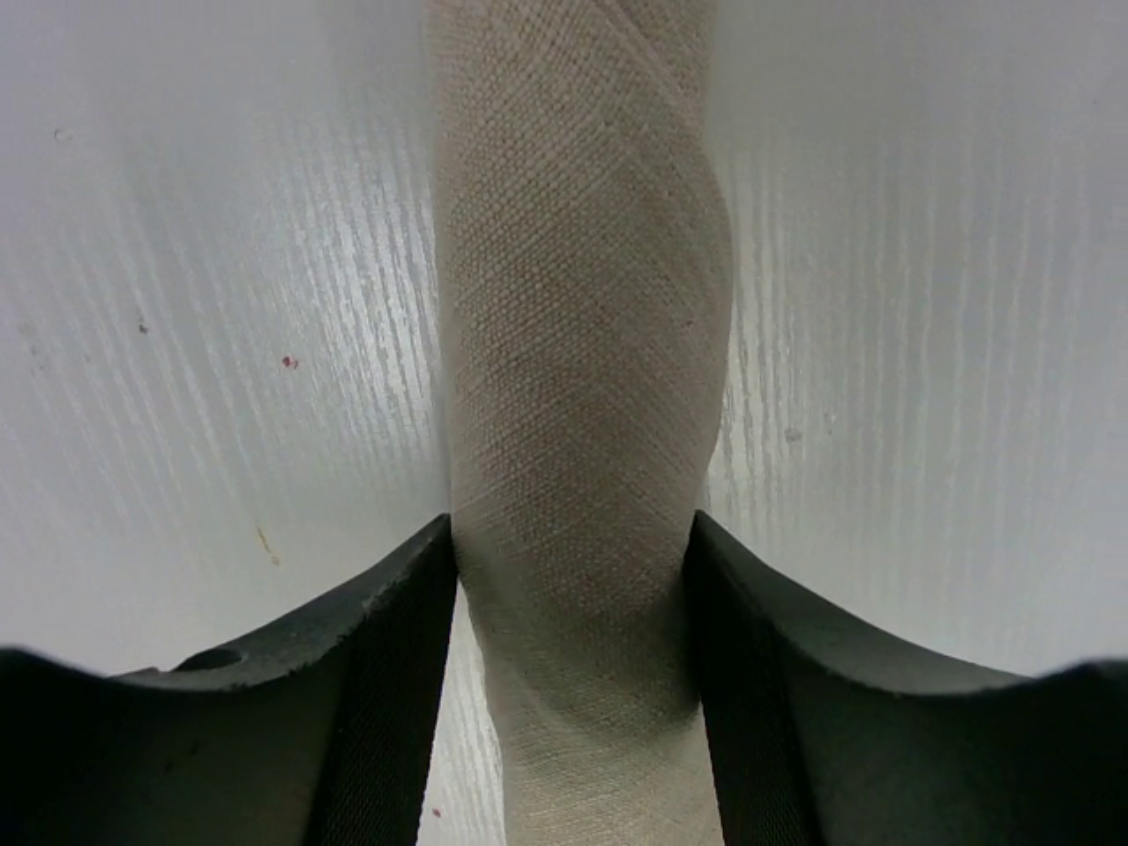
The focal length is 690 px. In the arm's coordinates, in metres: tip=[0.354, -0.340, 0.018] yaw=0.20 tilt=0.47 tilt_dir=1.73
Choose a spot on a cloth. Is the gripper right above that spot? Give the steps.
Cloth: pixel (586, 251)
Where the gripper would land: (566, 512)
Gap right in the image ≈ 0.003 m
Gap up in the image ≈ 0.060 m
Image right, in the arm's axes = (cos(yaw), sin(yaw)) = (cos(0.20), sin(0.20)) = (0.980, 0.199)
Image up, in the arm's axes = (-sin(yaw), cos(yaw)) = (-0.199, 0.980)
Move = gap right * image right + gap up * image up = 0.003 * (0.980, 0.199) + 0.060 * (-0.199, 0.980) = (-0.009, 0.059) m
Target = tip + move = (0.354, -0.340) + (-0.009, 0.059) = (0.345, -0.281) m
Distance to move = sqrt((-0.009)^2 + 0.059^2) = 0.060 m
Lined up (within 0.02 m)? 0.060 >= 0.02, so no
